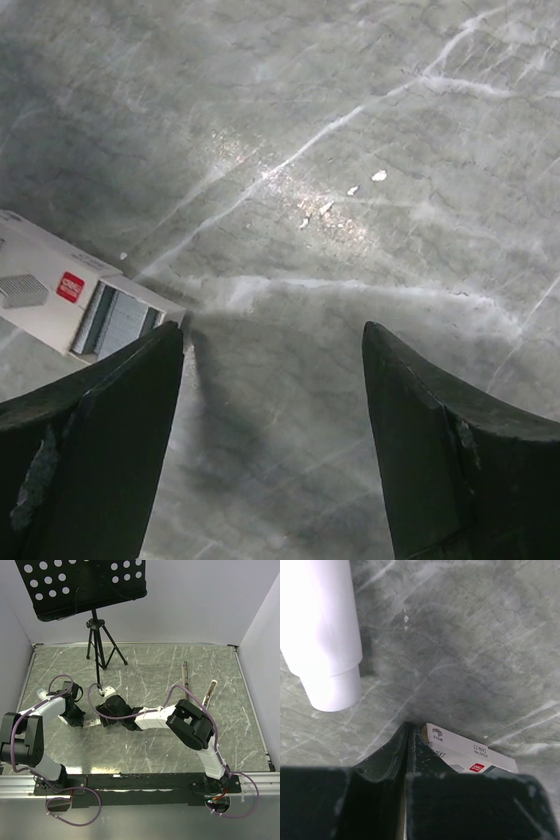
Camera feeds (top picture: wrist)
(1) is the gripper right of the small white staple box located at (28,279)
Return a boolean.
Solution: True
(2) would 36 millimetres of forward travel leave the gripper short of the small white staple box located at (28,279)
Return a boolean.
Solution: False
